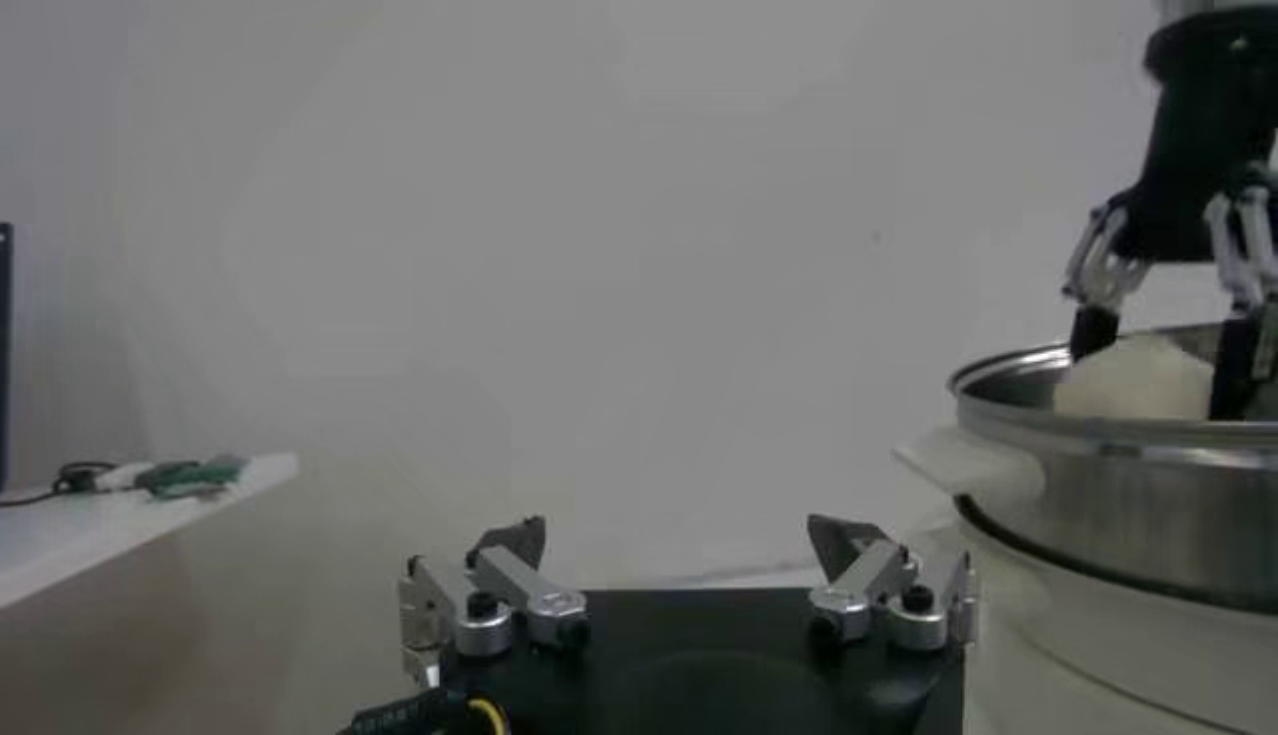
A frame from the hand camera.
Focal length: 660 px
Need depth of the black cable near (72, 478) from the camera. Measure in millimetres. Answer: 583 millimeters, roughly.
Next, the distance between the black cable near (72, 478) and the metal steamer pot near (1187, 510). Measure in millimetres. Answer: Looks like 794 millimeters.
